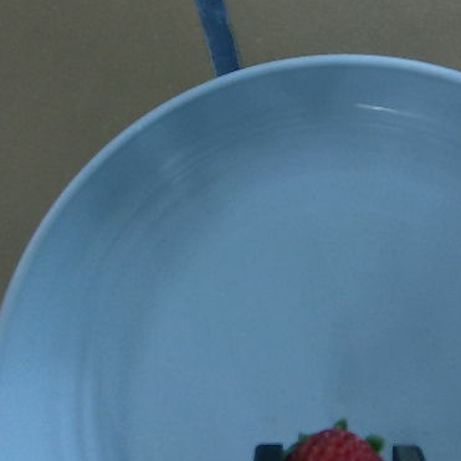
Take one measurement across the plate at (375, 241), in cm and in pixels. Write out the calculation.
Real size: about 10.8 cm
Edges: (333, 55), (333, 420)
Size in the image = 420 - 55 = 365 px
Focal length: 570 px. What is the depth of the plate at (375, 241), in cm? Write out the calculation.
Distance = focal length * real size / size in the image = 570 * 10.8 / 365 = 16.9 cm
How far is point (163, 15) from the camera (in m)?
0.202
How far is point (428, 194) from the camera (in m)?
0.176
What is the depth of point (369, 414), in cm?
17.0
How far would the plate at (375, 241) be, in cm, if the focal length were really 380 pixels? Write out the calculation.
Distance = focal length * real size / size in the image = 380 * 10.8 / 365 = 11.2 cm
